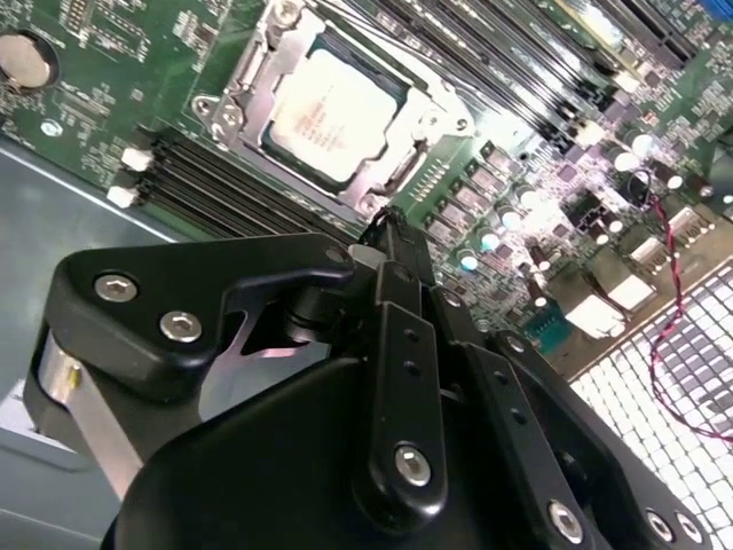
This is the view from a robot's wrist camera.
Prompt: Is it the spot at (525, 84) or the spot at (270, 292) that's farther from the camera?
Response: the spot at (525, 84)

Prompt: So how far away from us is the spot at (699, 394) in this picture (cm)?
Response: approx. 17.1 centimetres

Prompt: Please tell me the depth of the spot at (40, 416) as seen from the camera. Give it in cm.
Response: approx. 8.2 centimetres

